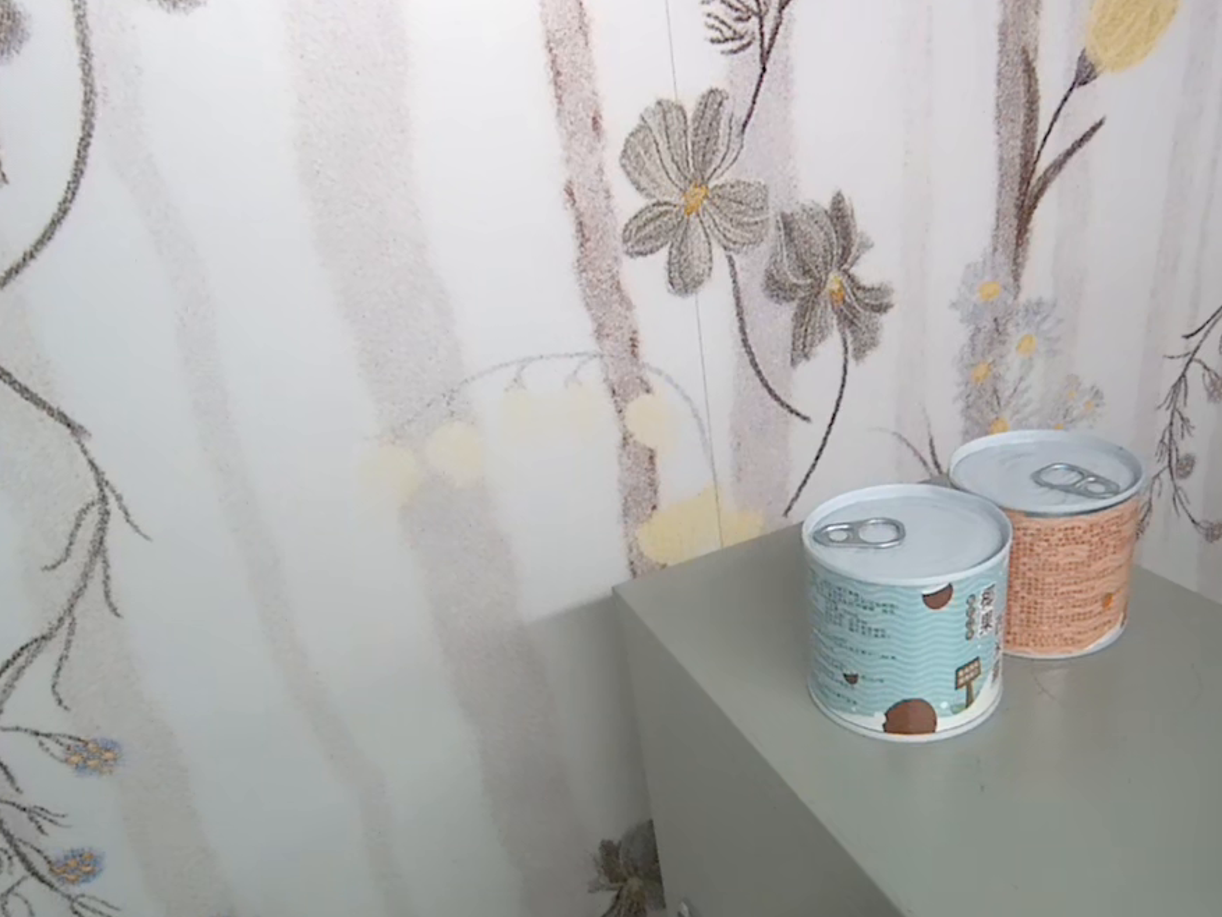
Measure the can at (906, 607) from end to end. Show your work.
Physical span ≈ 9.2 cm
Opposite edges: (906, 485), (906, 739)
Apparent span = 739 - 485 = 254 px
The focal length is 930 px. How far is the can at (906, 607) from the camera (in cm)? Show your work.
Depth = focal length · physical span / apparent span = 930 · 9.2 / 254 = 33.7 cm
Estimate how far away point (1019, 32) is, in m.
0.586
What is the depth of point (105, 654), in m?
0.477
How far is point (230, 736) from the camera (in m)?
0.518
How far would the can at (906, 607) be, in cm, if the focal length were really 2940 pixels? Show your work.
Depth = focal length · physical span / apparent span = 2940 · 9.2 / 254 = 106.5 cm
